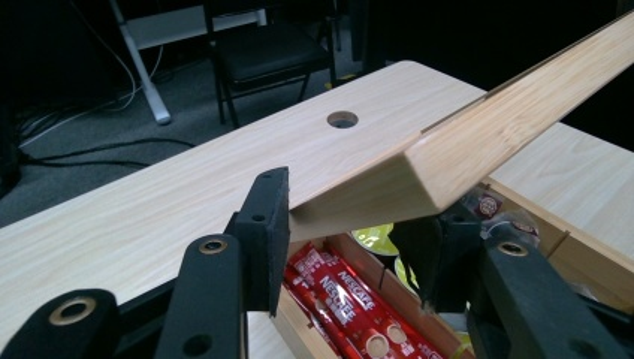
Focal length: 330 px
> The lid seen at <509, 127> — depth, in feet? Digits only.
0.2
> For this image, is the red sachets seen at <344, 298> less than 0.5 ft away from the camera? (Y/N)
N
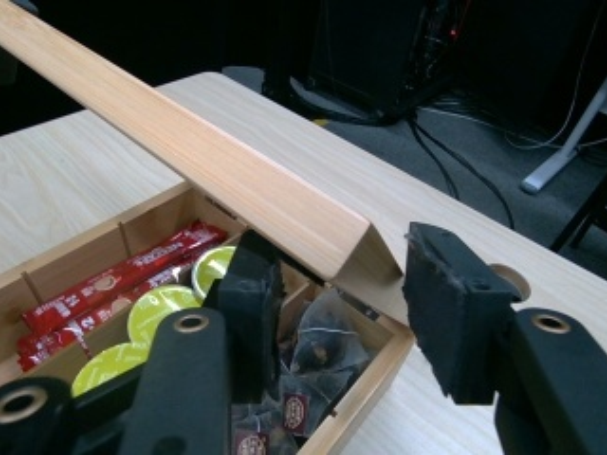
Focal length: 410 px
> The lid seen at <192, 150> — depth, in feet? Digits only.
0.3
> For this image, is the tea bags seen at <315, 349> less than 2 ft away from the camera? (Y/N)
Y
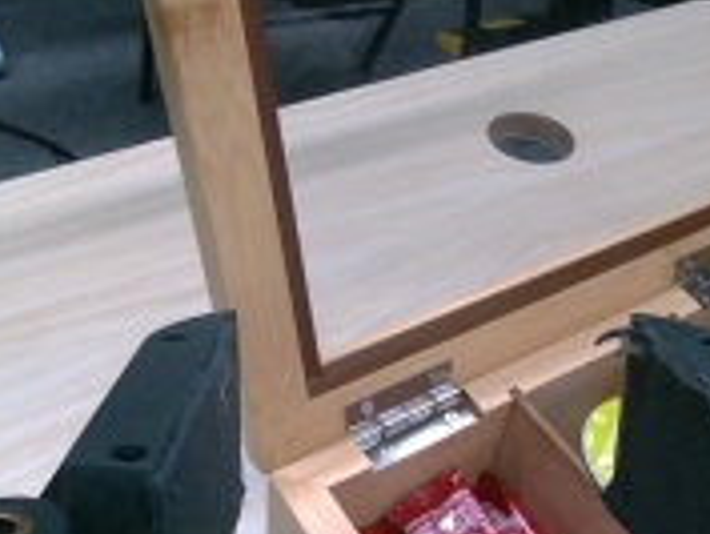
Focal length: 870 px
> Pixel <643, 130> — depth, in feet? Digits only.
1.0
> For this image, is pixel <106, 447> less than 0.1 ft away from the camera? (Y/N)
N
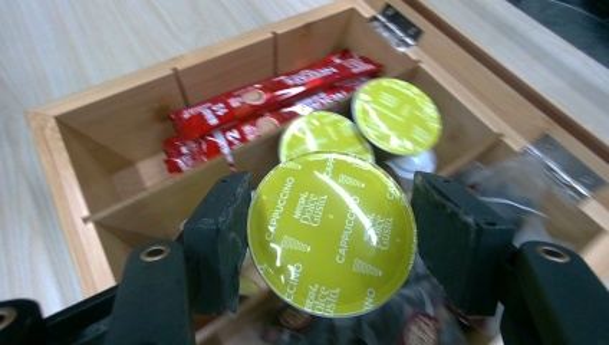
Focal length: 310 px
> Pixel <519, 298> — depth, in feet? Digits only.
0.2
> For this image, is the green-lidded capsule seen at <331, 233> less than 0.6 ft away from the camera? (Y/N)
Y
